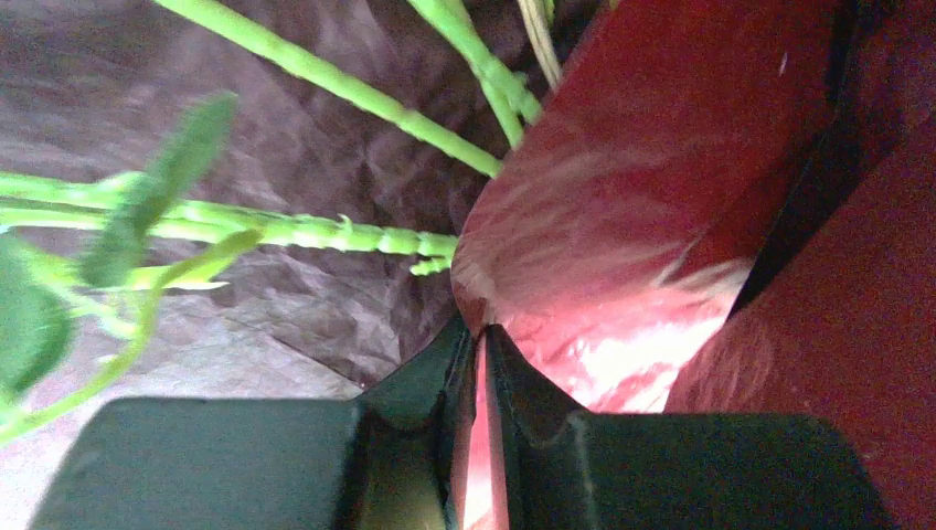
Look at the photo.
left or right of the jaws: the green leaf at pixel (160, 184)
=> Left
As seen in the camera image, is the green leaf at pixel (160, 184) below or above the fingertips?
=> Above
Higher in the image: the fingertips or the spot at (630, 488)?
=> The fingertips
